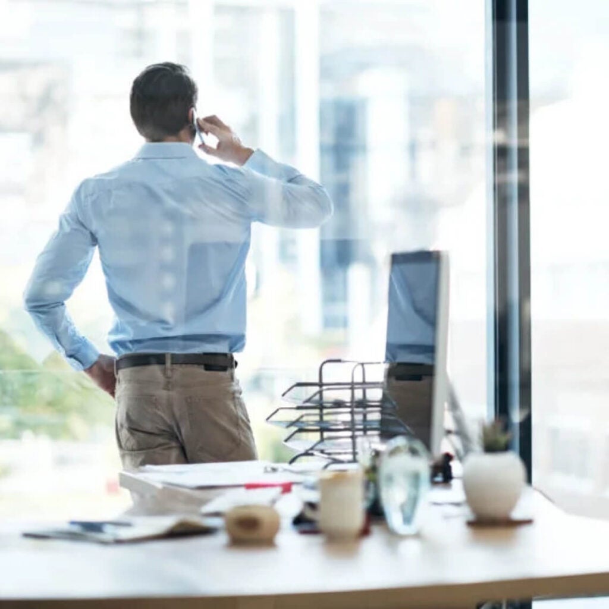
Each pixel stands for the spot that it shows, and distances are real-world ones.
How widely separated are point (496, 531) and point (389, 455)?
0.70 ft

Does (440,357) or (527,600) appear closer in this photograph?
(440,357)

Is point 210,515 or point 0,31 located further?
point 0,31

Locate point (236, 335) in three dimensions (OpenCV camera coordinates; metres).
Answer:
(-0.18, 0.08, 5.38)

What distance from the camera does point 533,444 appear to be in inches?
262

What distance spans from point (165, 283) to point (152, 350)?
0.42 meters

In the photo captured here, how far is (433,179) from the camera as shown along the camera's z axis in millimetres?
6723

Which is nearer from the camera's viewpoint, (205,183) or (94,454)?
(205,183)

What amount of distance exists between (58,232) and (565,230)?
6.41 feet

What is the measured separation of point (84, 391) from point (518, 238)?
1496 millimetres

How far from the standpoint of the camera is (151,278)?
19.1 ft

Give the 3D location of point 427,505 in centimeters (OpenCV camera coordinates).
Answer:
(21, 35, 351)

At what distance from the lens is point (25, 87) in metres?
6.31

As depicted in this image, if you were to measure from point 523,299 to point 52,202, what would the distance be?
1559 mm

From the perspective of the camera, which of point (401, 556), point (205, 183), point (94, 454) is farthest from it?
point (94, 454)

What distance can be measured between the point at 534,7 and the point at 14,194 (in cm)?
179

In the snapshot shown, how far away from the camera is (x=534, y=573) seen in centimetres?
271

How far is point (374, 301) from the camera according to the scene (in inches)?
264

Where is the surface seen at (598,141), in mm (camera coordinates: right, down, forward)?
(984, -546, 6742)

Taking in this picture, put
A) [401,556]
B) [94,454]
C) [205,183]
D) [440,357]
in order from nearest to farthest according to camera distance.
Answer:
[401,556] → [440,357] → [205,183] → [94,454]

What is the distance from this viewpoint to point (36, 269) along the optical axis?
18.1 feet

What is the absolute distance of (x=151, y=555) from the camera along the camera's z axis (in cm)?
290

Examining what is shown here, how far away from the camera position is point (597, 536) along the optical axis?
3146 mm
